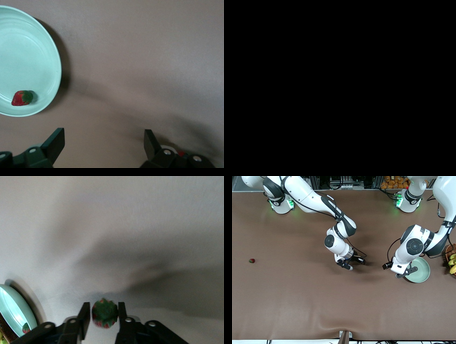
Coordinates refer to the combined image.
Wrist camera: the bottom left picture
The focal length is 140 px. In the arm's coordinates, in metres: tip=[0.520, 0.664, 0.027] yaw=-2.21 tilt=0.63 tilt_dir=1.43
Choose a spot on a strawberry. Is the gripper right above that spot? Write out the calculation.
Strawberry: at (104, 313)
Where the gripper would land: (103, 309)
Gap right in the picture ≈ 0.013 m
Gap up in the picture ≈ 0.013 m, ignoring height (the point only appears below the landing spot because of the viewpoint)
Picture right, in the arm's axes = (cos(yaw), sin(yaw)) = (cos(-2.21), sin(-2.21)) = (-0.597, -0.803)
Picture up, in the arm's axes = (-sin(yaw), cos(yaw)) = (0.803, -0.597)
Move = gap right × picture right + gap up × picture up = 0.013 × (-0.597, -0.803) + 0.013 × (0.803, -0.597) = (0.003, -0.018) m
New position = tip + move = (0.520, 0.664) + (0.003, -0.018) = (0.523, 0.646) m
Distance to move = √(0.003² + (-0.018)²) = 0.018 m
Lined up (within 0.02 m)? 0.018 < 0.02, so yes
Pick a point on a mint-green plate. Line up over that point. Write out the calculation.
Mint-green plate: at (14, 310)
Where the gripper would land: (103, 309)
Gap right in the picture ≈ -0.350 m
Gap up in the picture ≈ -0.181 m
Picture right, in the arm's axes = (cos(yaw), sin(yaw)) = (cos(-2.21), sin(-2.21)) = (-0.597, -0.803)
Picture up, in the arm's axes = (-sin(yaw), cos(yaw)) = (0.803, -0.597)
Move = gap right × picture right + gap up × picture up = -0.350 × (-0.597, -0.803) + (-0.181) × (0.803, -0.597) = (0.064, 0.389) m
New position = tip + move = (0.520, 0.664) + (0.064, 0.389) = (0.584, 1.053) m
Distance to move = √(0.064² + 0.389²) = 0.394 m
Already lined up (within 0.02 m)? 0.394 ≥ 0.02, so no
